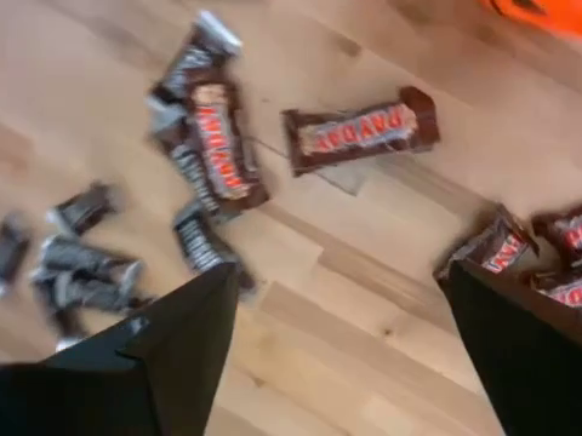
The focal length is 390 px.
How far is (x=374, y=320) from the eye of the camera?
0.293m

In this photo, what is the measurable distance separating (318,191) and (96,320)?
228 millimetres

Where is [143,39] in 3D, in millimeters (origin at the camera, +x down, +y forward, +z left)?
(-122, 273, 100)

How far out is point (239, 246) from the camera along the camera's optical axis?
11.82 inches

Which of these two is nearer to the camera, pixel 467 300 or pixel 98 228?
pixel 467 300

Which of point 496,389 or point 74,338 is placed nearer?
point 496,389

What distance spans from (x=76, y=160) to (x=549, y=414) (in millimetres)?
332

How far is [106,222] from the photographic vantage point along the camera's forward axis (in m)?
0.320

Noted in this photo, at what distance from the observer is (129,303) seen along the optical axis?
0.325 meters

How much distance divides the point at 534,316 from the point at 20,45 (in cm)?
36.0

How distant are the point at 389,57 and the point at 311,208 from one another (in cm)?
11.2

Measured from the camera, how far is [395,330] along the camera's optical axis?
29.1cm

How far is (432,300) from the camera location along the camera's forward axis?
0.279 meters

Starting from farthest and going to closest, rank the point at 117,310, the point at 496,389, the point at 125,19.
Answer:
the point at 117,310 > the point at 125,19 > the point at 496,389

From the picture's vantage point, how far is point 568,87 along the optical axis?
22.3cm

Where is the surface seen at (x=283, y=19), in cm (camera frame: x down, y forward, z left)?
(-12.6, 24.9, 0.5)

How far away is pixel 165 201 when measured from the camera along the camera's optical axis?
0.997 feet

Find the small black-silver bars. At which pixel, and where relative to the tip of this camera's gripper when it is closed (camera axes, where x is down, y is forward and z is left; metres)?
(63, 260), offset (0.017, 0.218, 0.200)
